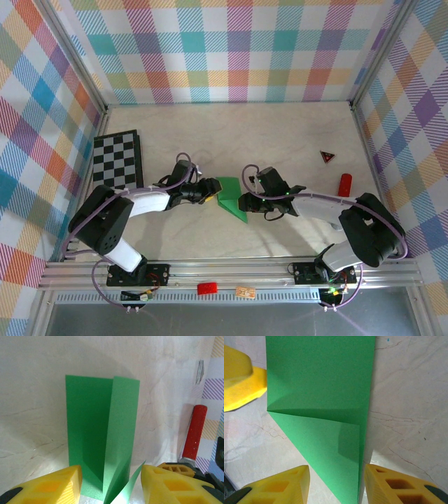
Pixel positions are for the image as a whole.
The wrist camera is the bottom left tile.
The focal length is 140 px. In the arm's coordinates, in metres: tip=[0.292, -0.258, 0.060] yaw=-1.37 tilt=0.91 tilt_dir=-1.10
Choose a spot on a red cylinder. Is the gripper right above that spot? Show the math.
Red cylinder: pixel (194, 430)
Where the gripper would land: (82, 458)
Offset right in the image: about 0.439 m
Offset up in the image: about -0.085 m (as if seen from straight overhead; perspective puts the point's pixel above the landing spot)
Image right, in the arm's axes = (cos(yaw), sin(yaw)) = (cos(-1.37), sin(-1.37)) = (0.199, -0.980)
Image up, in the arm's axes = (-sin(yaw), cos(yaw)) = (0.980, 0.199)
Move = offset right * image right + offset up * image up = 0.439 * (0.199, -0.980) + (-0.085) * (0.980, 0.199) = (0.004, -0.447) m
New position = tip + move = (0.292, -0.258) + (0.004, -0.447) = (0.296, -0.705) m
Distance to move = sqrt(0.004^2 + (-0.447)^2) = 0.447 m
Lined up (within 0.02 m)? 0.447 >= 0.02, so no
